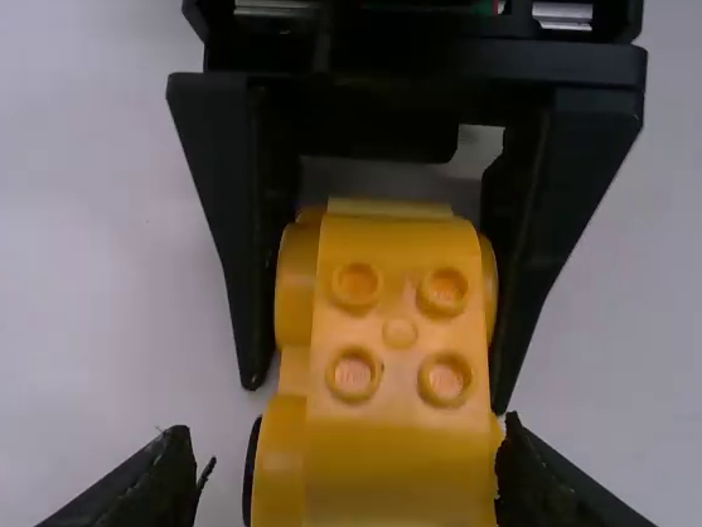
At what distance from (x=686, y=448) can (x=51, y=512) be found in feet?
0.573

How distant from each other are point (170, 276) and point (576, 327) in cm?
12.8

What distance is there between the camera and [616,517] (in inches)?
2.40

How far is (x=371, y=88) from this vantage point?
0.108 meters

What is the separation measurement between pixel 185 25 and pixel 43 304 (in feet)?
0.408

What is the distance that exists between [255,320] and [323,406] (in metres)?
0.035

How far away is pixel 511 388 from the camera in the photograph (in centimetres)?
12.4

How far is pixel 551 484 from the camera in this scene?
0.071 meters

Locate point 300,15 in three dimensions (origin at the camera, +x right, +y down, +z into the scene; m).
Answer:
(-0.011, -0.055, 0.109)

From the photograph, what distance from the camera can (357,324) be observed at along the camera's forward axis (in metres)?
0.100

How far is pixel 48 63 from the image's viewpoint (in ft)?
0.616

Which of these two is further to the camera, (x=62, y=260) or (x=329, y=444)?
(x=62, y=260)

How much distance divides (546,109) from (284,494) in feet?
0.316

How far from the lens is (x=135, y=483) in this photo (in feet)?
0.223

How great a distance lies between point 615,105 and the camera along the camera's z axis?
0.100 meters

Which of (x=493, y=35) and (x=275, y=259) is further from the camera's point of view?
(x=275, y=259)

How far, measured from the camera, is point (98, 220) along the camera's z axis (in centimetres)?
16.0

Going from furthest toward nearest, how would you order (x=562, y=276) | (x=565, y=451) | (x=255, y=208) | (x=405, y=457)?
(x=562, y=276) > (x=565, y=451) > (x=255, y=208) > (x=405, y=457)

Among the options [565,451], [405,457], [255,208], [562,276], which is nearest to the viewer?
[405,457]

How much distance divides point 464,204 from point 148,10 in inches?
6.01

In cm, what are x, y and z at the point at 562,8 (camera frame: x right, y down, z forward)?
(4.5, -5.4, 10.6)

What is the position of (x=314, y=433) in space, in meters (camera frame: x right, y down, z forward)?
(-0.007, 0.033, 0.094)
